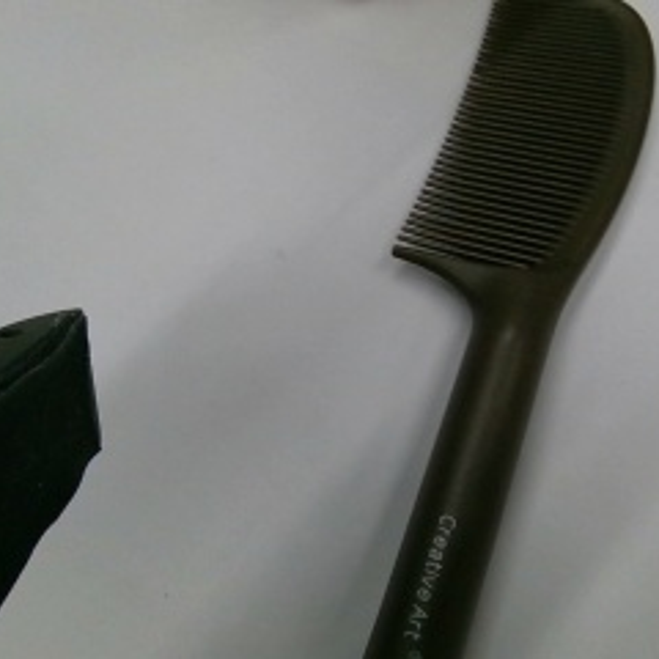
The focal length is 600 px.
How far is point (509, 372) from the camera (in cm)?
13.9
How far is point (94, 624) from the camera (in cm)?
14.0
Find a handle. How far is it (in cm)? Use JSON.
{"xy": [448, 542], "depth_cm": 12.7}
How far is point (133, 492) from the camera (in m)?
0.150
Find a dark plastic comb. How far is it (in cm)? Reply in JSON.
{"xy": [536, 157], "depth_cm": 16.4}
